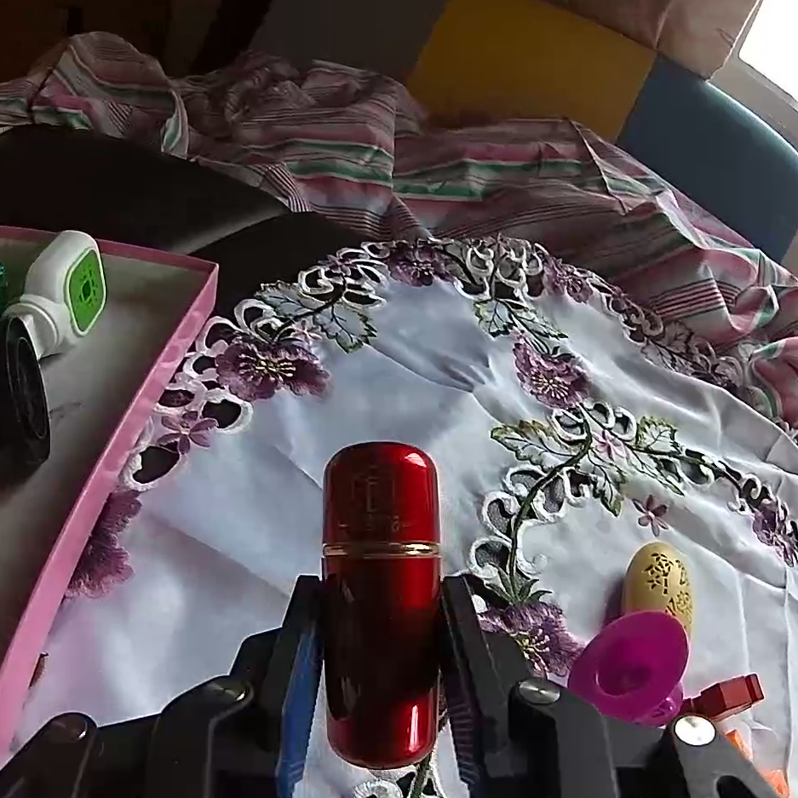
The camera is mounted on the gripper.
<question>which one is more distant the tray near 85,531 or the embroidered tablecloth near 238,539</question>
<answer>embroidered tablecloth</answer>
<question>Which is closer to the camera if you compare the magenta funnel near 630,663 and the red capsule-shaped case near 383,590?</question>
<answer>red capsule-shaped case</answer>
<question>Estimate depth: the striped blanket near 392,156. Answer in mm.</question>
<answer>581</answer>
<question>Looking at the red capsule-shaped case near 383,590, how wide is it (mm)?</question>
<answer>25</answer>
